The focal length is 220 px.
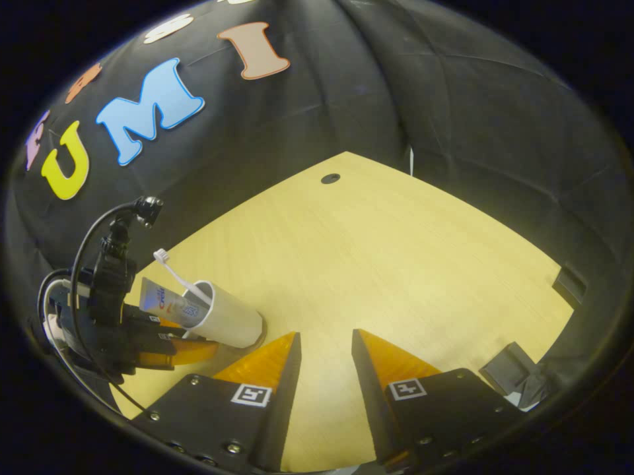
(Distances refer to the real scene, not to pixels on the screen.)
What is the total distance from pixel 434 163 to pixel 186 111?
0.801m

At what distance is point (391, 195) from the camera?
1.397 feet

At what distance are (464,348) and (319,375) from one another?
0.177m

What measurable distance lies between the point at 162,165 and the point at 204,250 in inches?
13.75

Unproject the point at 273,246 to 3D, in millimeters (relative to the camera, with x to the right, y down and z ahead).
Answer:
(-91, 21, 439)

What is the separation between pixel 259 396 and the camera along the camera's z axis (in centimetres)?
6.0

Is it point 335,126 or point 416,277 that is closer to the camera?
point 416,277

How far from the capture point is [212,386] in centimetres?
6.1

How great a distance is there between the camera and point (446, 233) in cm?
30.0

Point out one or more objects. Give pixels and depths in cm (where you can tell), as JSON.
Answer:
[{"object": "toothbrush", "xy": [181, 280]}, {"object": "desk", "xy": [391, 251], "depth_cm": 31.9}, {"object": "white cup", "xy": [226, 320], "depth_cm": 21.5}, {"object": "toothpaste", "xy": [167, 303], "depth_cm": 16.7}]

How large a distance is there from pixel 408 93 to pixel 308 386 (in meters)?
0.814

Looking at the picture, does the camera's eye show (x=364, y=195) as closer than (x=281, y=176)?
Yes

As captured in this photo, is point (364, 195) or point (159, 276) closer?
point (364, 195)

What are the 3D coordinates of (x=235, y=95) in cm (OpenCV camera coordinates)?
(-24.7, -48.6, 46.7)

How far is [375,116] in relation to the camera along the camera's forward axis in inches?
24.30

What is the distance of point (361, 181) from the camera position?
518 mm

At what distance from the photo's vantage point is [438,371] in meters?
0.074

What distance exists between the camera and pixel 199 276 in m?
0.454
